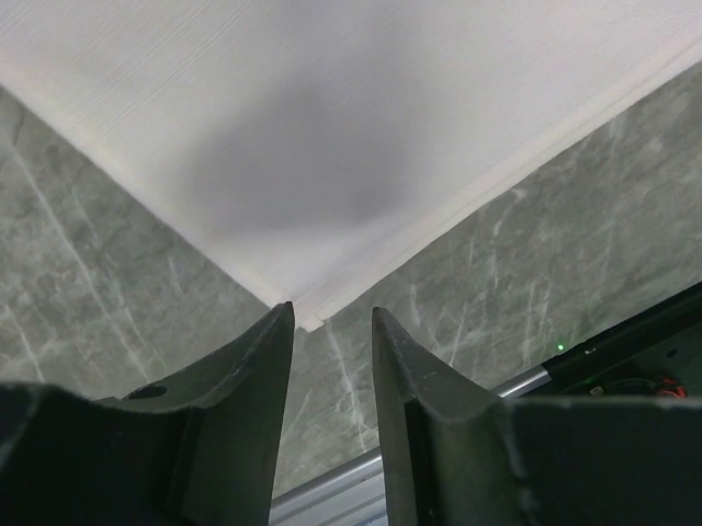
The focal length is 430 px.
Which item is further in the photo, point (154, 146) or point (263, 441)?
point (154, 146)

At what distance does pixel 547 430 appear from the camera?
0.104 ft

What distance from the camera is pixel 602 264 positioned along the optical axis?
225 mm

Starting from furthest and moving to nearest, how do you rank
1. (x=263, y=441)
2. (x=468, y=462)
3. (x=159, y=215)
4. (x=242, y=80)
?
(x=159, y=215)
(x=242, y=80)
(x=263, y=441)
(x=468, y=462)

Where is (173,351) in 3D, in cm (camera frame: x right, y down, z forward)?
(-8.7, 4.2, 21.1)

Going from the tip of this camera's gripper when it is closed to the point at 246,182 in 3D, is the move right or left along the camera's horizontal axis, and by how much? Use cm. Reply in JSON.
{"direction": "left", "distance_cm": 3.5}

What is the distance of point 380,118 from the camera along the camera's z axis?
0.545 feet

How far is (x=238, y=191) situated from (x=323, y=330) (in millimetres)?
84

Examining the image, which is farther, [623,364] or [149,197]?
[623,364]

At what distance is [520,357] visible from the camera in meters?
0.254

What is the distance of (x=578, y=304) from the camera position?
0.238 m

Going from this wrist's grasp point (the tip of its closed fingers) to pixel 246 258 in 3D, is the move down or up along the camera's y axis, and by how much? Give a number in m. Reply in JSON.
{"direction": "up", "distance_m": 0.021}

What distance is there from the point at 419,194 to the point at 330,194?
1.53 inches

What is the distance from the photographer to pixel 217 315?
20.4cm

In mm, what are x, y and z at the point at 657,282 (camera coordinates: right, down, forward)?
(173, 9, 239)

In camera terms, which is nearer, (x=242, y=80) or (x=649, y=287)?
(x=242, y=80)

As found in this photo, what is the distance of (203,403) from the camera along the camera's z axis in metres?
0.066

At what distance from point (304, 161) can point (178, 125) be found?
0.048m

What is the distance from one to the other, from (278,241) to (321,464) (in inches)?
6.66

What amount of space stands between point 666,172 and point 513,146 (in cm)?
8.2

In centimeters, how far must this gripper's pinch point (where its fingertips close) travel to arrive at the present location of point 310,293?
5.7

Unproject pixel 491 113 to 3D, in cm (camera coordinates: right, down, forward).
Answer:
(5.7, -6.1, 17.2)

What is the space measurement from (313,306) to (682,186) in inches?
7.44

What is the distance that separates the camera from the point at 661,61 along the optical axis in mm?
171

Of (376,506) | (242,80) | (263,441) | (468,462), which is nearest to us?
(468,462)

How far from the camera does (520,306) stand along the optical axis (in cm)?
23.1

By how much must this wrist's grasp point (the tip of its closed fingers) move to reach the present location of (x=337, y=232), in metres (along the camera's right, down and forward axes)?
(0.001, -0.032, 0.041)
